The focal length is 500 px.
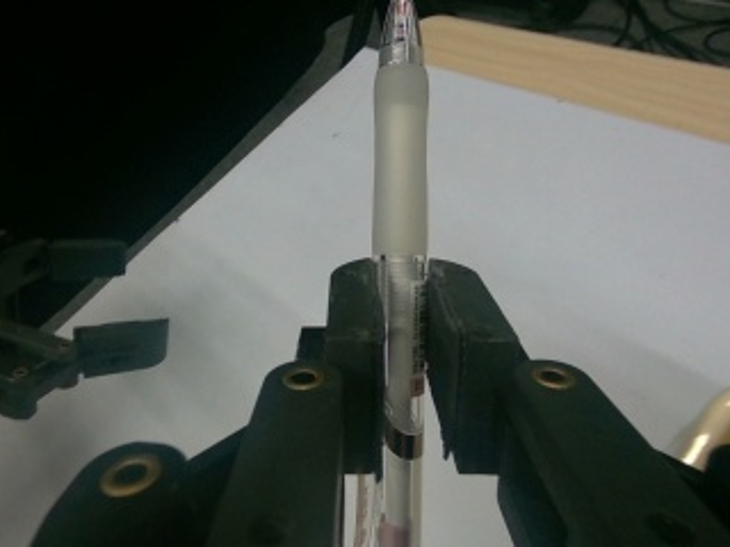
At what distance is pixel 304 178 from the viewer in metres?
0.40

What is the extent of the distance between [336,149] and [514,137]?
139mm

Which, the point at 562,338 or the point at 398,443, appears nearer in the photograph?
the point at 398,443

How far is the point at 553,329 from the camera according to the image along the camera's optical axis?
275 mm

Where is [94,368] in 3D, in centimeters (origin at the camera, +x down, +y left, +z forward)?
(4.2, 12.0, 21.7)

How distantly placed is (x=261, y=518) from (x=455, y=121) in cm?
37.5

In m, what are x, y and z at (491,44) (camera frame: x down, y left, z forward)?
(-0.211, -0.116, 0.456)

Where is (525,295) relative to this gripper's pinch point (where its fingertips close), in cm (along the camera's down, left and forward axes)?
(0.6, -8.7, 17.8)

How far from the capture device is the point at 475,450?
0.08 m

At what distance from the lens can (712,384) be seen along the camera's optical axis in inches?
9.43

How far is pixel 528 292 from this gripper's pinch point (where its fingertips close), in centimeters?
19.9

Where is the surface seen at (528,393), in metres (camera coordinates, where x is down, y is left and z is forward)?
(0.016, -0.022, 0.068)

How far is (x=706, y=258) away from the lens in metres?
0.28

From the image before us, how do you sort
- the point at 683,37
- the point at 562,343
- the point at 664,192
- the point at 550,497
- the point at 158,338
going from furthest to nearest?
the point at 683,37
the point at 664,192
the point at 562,343
the point at 158,338
the point at 550,497

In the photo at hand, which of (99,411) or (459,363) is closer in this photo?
(459,363)

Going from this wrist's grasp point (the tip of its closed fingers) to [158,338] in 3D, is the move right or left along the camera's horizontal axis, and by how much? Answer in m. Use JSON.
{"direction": "left", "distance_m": 0.105}

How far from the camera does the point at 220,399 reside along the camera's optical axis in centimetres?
30.4

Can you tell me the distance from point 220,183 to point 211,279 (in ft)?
0.33

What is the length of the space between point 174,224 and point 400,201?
0.35 metres

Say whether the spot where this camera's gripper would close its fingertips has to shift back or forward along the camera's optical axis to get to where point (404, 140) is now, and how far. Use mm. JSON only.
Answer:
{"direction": "back", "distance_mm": 17}

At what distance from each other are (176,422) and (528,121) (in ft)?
1.04

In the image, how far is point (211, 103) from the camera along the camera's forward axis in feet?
3.20

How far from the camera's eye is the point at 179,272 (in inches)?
14.74

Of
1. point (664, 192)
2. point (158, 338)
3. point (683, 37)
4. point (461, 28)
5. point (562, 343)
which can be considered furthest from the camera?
point (683, 37)

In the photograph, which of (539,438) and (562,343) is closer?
(539,438)

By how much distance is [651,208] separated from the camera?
0.30 metres

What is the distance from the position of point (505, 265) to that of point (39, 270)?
0.27m
